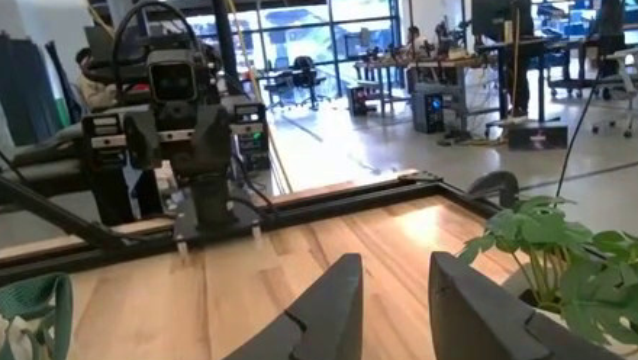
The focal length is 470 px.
### Measure the straight-line distance from point (19, 135) to point (522, 359). (Unit: mm) Digits only.
5504

### What's the depth of point (574, 41) in this frame in mm? Digits only.
4773

### Quick check: how far is point (315, 214) from point (387, 135) in mm? Digits only.
4718

### Work out whether point (387, 135) or point (522, 359) is the more distant one.
point (387, 135)

